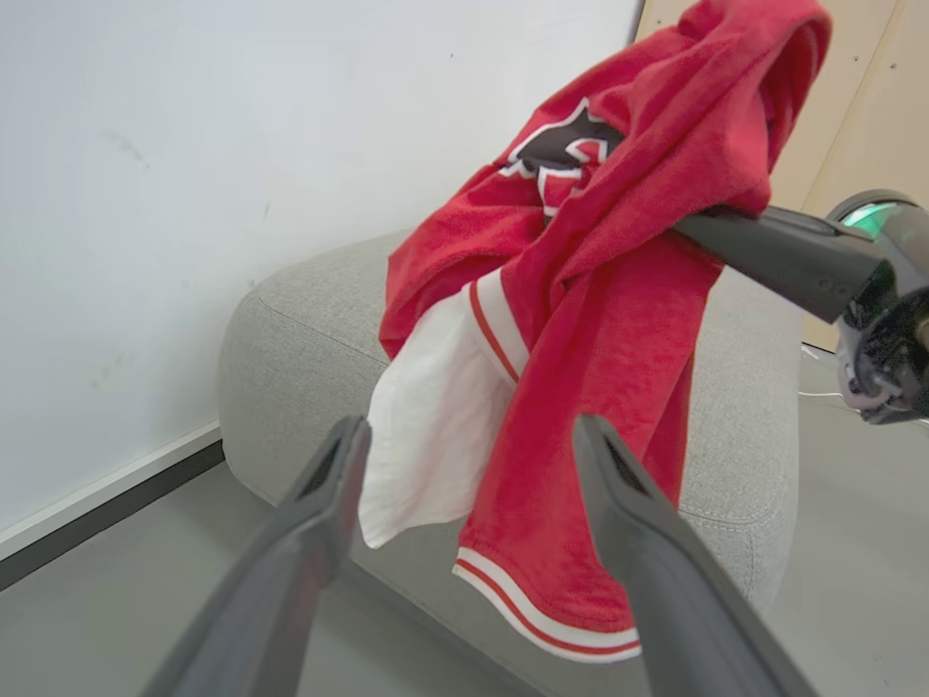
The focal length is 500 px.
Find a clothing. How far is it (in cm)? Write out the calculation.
Pixel: (546, 282)
Edges: (406, 240), (696, 331)
Span in the image = √((696 - 406)² + (331 - 240)²) = 304 px
Real span ≈ 11.9 cm
Depth = focal length × real span / span in the image = 500 × 11.9 / 304 = 19.6 cm
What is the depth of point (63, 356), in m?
0.50
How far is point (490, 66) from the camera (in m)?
0.91
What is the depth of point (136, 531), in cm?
62.4
